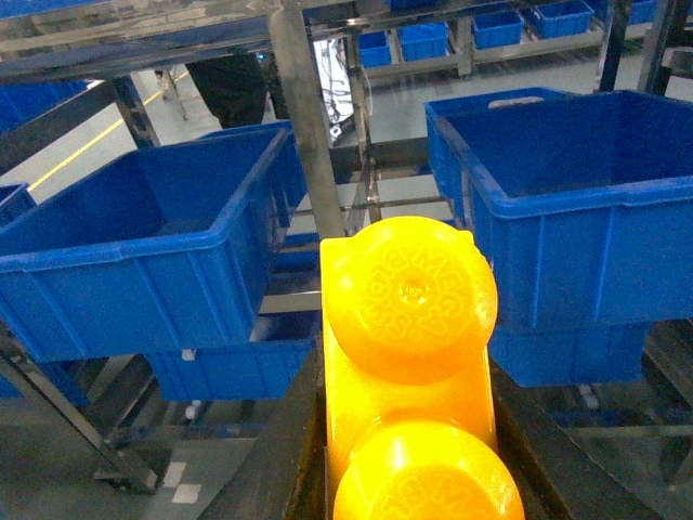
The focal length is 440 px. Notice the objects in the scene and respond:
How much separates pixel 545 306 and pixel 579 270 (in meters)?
0.054

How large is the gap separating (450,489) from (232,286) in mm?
494

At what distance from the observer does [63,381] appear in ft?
2.900

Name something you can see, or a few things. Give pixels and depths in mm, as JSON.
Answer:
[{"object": "yellow block", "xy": [409, 325], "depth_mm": 67}]

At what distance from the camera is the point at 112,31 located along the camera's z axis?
0.483 metres

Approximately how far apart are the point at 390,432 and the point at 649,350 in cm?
113.4

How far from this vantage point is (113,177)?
32.79 inches

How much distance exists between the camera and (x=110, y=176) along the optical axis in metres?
0.828

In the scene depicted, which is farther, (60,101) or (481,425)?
(60,101)

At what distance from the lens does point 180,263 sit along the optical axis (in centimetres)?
50.7

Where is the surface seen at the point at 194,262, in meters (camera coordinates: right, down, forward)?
(-0.182, -0.008, 0.503)

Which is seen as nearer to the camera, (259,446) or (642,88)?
(259,446)

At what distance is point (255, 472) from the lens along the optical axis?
64 mm

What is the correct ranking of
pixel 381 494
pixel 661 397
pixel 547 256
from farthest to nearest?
pixel 661 397, pixel 547 256, pixel 381 494

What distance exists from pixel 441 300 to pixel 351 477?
1.20 inches

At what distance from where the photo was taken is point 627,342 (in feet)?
2.906

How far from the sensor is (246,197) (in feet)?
1.883

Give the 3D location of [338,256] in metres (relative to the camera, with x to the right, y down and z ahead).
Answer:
(-0.003, -0.002, 0.075)
